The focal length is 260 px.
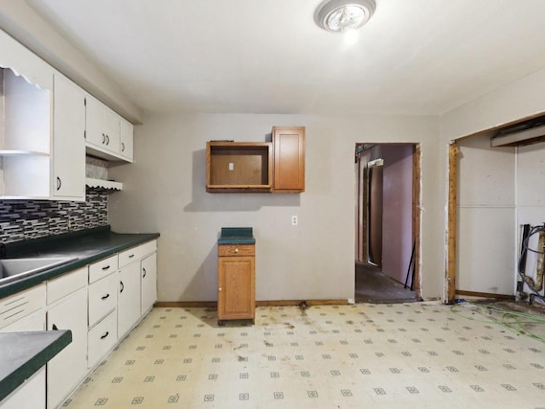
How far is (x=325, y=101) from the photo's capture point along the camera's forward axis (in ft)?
9.44

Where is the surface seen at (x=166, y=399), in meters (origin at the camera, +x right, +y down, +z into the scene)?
(-0.69, 1.26, 1.63)

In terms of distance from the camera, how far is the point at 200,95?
2635 millimetres

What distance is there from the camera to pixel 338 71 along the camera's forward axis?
2224mm

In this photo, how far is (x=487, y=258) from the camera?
11.4 ft

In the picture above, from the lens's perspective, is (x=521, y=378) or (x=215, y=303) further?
(x=215, y=303)

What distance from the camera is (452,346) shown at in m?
2.38

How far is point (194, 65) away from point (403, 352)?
2.96m

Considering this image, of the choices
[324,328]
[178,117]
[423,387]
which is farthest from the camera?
[178,117]

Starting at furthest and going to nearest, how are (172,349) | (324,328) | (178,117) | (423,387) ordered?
(178,117)
(324,328)
(172,349)
(423,387)

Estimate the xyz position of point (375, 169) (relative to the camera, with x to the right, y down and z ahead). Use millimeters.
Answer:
(2012, -697, 5189)

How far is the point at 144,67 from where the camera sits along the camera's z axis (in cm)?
209

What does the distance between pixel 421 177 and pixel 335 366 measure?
253 centimetres

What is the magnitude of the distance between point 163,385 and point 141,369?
0.28m

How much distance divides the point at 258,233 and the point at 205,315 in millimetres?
1122

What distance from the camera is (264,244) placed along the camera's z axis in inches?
127

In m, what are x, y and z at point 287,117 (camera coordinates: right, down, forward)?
(0.18, -1.09, 3.25)

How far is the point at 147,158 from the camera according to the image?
310 cm

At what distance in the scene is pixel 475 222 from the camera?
3474 mm

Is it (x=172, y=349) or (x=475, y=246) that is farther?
(x=475, y=246)

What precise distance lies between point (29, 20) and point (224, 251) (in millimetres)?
2177

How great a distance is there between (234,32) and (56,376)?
2.38m

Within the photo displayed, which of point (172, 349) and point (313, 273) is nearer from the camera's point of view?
point (172, 349)
